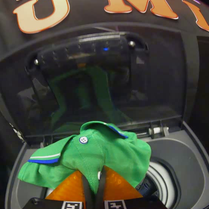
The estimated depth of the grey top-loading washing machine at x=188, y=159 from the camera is 0.17 m.
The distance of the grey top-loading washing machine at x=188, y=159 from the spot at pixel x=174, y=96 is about 0.15 m.
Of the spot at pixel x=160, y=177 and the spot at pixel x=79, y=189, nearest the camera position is the spot at pixel x=79, y=189.
